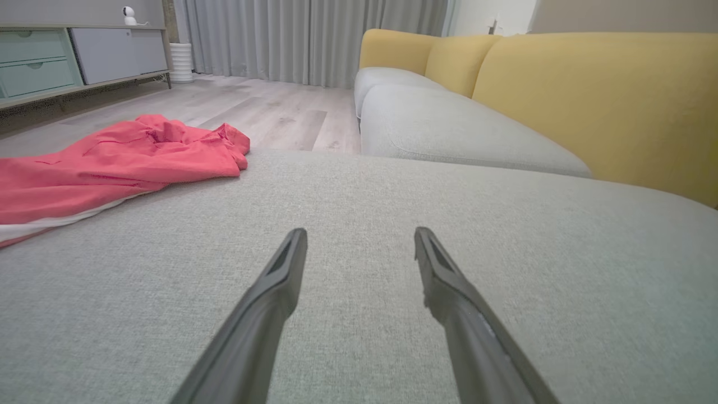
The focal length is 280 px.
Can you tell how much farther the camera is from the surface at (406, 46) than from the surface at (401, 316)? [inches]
90.7
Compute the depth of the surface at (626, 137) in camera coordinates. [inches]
25.5
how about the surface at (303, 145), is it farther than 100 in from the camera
No
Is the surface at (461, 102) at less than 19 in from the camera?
No
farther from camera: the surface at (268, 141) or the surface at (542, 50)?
surface at (268, 141)
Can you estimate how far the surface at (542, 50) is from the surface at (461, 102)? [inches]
13.2
